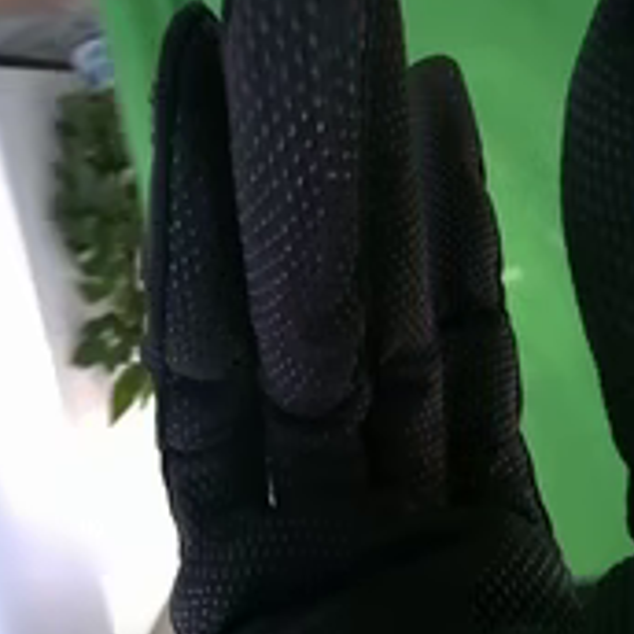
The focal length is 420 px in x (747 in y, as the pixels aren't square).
(1) Estimate the true distance between the spot at column 9, row 82 and the spot at column 68, row 281. Roughly is fine. Spell it out.
Solution: two feet
(2) Estimate the true distance between the spot at column 31, row 551 and the spot at column 90, row 149. Roughly is fine. Spell it out.
Solution: five feet
(3) Estimate the true distance between the spot at column 521, row 215 and the spot at column 598, row 543. Roughly is fine. Spell it out.
Solution: two feet
(4) I'm trying to tell which is farther from the camera, the spot at column 90, row 149 or the spot at column 598, row 543.
Solution: the spot at column 90, row 149
(5) Distance of the spot at column 68, row 281 from camera < 7 feet? (Y/N)
Solution: N
